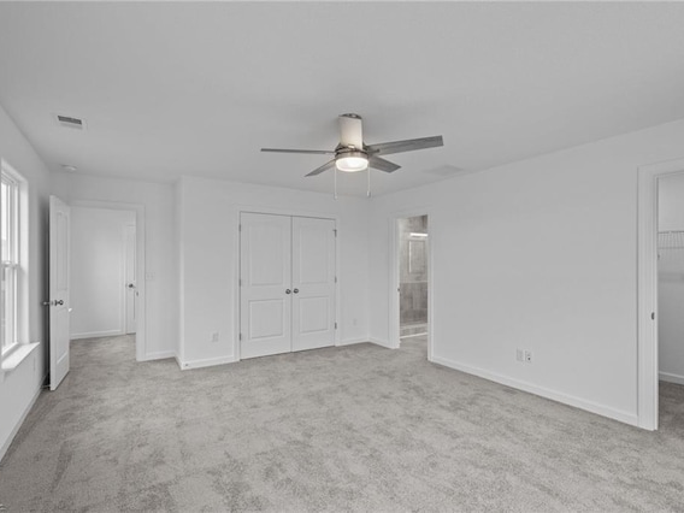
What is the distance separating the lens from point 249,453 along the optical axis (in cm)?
264

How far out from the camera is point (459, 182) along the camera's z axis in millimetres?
4676

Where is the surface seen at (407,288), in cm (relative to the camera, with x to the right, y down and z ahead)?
(123, 59, 711)

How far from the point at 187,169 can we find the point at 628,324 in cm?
459

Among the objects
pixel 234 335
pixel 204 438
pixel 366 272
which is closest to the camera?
pixel 204 438

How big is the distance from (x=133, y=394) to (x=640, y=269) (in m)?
4.71

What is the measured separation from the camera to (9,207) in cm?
330

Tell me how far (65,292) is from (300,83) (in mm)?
3859

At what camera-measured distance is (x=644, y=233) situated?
9.89 feet

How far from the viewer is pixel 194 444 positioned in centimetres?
276

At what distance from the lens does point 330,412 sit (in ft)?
10.9

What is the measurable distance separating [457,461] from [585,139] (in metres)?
2.80

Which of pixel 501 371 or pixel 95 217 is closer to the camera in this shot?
pixel 501 371

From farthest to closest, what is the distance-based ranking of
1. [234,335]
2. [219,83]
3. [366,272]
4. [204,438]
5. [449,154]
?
[366,272], [234,335], [449,154], [204,438], [219,83]

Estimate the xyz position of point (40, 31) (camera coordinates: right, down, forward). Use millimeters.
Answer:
(-1380, -1028, 1776)

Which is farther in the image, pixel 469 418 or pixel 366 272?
pixel 366 272

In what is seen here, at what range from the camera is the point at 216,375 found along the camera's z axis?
446 cm

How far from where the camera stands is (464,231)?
4617mm

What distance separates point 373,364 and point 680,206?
3898 millimetres

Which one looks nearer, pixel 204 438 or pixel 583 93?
pixel 583 93

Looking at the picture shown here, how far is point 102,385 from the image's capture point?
4.08 meters

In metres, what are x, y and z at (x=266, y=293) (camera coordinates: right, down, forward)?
(-1.05, 0.51, 5.37)

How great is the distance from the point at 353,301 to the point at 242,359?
194 centimetres
